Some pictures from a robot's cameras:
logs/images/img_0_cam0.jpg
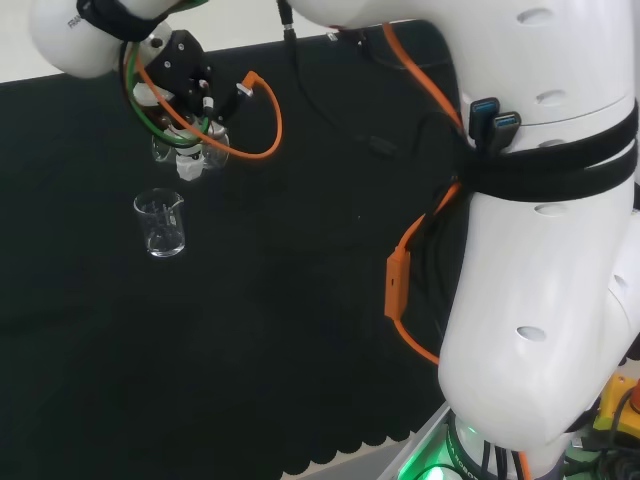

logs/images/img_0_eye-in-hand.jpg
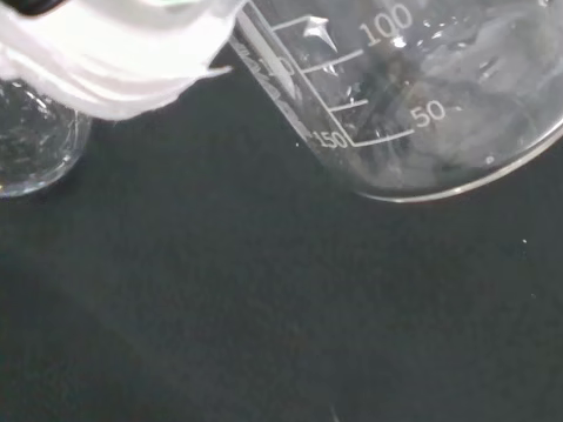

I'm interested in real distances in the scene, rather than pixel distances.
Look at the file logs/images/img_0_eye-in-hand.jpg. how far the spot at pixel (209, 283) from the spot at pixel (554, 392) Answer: The real-world distance between the spot at pixel (209, 283) and the spot at pixel (554, 392) is approximately 0.170 m.
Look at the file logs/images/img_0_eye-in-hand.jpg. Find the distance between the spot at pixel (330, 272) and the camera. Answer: The depth of the spot at pixel (330, 272) is 0.310 m.
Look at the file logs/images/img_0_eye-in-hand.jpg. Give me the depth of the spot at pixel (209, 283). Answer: Looking through the camera, the spot at pixel (209, 283) is about 0.288 m away.
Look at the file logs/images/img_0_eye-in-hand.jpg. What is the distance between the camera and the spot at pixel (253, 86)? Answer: Judging by eye, the spot at pixel (253, 86) is 0.328 m from the camera.
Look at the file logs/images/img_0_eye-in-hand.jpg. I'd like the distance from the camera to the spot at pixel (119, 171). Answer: The range from the camera to the spot at pixel (119, 171) is 0.290 m.
